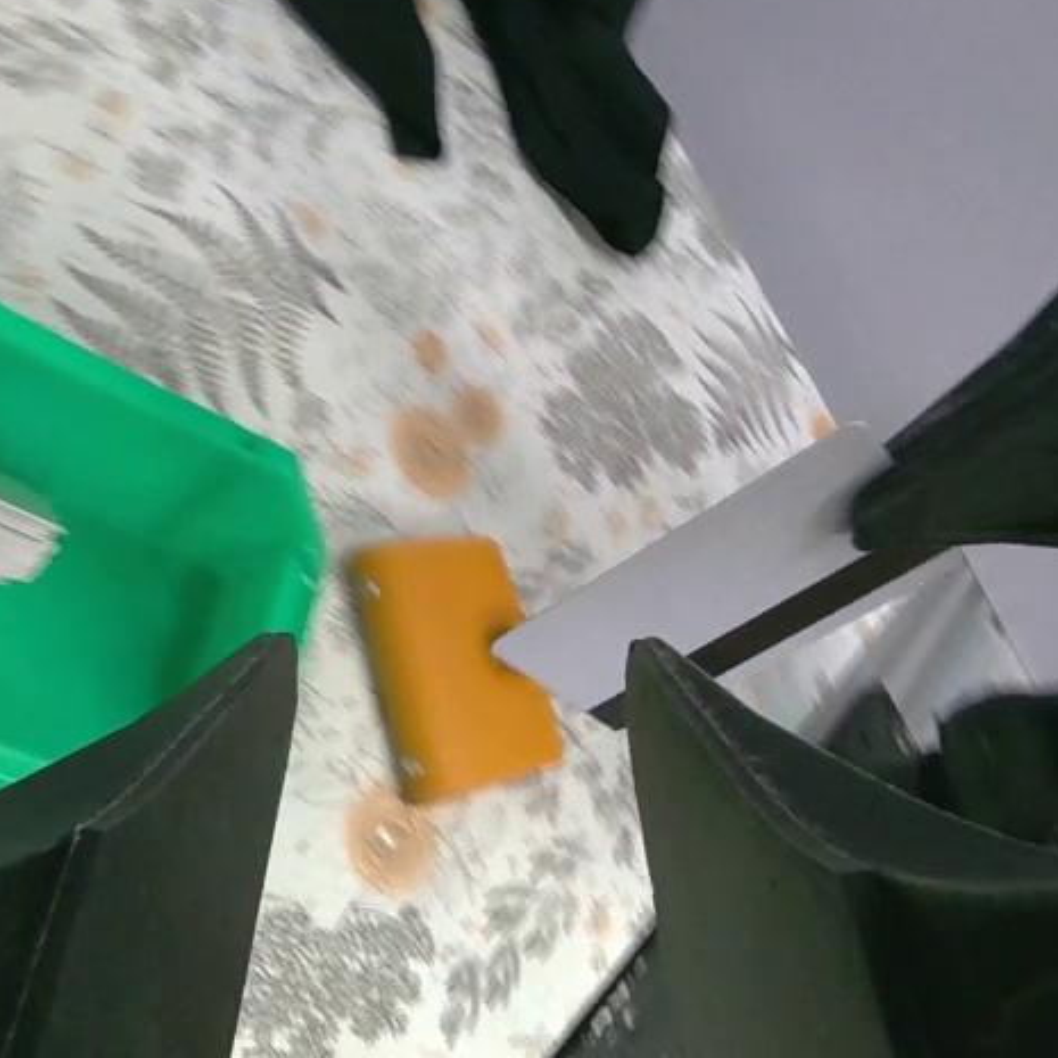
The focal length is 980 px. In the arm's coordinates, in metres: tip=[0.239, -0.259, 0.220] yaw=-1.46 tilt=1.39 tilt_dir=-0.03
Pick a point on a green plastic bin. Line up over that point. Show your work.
Green plastic bin: at (185, 567)
Going straight down, the gripper lands at: (43, 832)
Error right in the picture: about 0.030 m
Error up in the picture: about 0.096 m
Picture right, in the arm's axes = (cos(yaw), sin(yaw)) = (cos(-1.46), sin(-1.46)) = (0.111, -0.994)
Picture up, in the arm's axes = (-sin(yaw), cos(yaw)) = (0.994, 0.111)
Move = error right * picture right + error up * picture up = 0.030 * (0.111, -0.994) + 0.096 * (0.994, 0.111) = (0.099, -0.019) m
Goal = tip + move = (0.239, -0.259) + (0.099, -0.019) = (0.338, -0.278) m
Distance to move = sqrt(0.099^2 + (-0.019)^2) = 0.101 m
Already lined up (within 0.02 m)? 0.101 >= 0.02, so no
